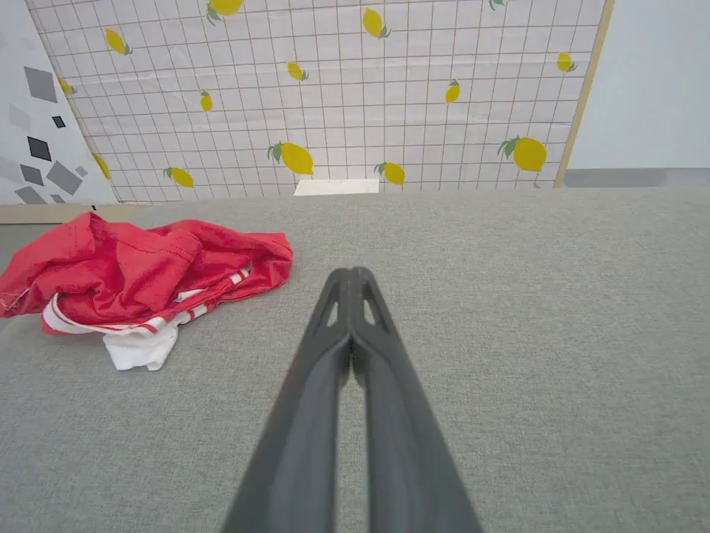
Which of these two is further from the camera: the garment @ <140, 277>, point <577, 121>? Point <577, 121> sits farther back.
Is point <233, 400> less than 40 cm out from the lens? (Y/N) Y
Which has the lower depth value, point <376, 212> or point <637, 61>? It's point <376, 212>.
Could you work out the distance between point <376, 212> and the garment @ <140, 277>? Around 24.9 cm, point to point.
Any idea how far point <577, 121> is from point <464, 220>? They're about 68.4 cm apart.
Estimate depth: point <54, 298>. Its depth is about 26.1 cm.
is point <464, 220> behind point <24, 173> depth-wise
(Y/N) N
